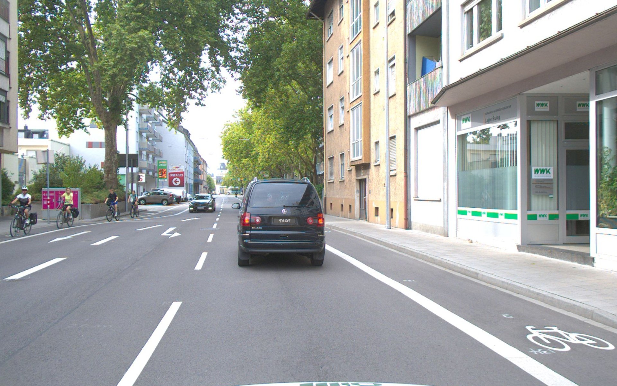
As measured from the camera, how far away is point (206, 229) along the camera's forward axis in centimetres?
2058

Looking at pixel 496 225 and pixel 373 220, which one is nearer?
pixel 496 225

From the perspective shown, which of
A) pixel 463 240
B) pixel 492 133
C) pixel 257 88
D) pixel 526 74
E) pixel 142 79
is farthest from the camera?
pixel 142 79

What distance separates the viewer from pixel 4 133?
26573mm

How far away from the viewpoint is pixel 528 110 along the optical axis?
459 inches

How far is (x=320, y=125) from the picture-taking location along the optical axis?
40468mm

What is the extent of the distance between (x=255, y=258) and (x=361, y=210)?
1599cm

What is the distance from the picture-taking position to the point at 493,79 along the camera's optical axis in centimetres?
1166

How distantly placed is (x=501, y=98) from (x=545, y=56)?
2.74 m

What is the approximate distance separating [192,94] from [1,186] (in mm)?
22115

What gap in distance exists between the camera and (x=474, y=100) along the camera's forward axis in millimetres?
13858

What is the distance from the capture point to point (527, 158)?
38.2ft

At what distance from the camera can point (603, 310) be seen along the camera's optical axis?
20.7 ft

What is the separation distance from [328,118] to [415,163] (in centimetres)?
1532

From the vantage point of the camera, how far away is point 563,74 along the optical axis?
10.2 m

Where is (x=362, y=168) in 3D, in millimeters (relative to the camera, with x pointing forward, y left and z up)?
(25016, -2348, 1009)

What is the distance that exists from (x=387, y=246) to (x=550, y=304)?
24.7 ft

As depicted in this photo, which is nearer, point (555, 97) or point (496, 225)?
point (555, 97)

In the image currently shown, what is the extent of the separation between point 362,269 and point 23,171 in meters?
60.1

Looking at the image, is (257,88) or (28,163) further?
(28,163)

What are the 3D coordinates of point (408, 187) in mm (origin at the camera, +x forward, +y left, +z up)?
(18704, -3425, 78)

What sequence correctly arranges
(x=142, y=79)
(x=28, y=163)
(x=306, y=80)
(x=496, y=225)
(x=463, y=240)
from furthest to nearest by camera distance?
1. (x=28, y=163)
2. (x=142, y=79)
3. (x=306, y=80)
4. (x=463, y=240)
5. (x=496, y=225)

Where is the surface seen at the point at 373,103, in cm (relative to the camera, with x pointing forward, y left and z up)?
(2301, -267, 364)
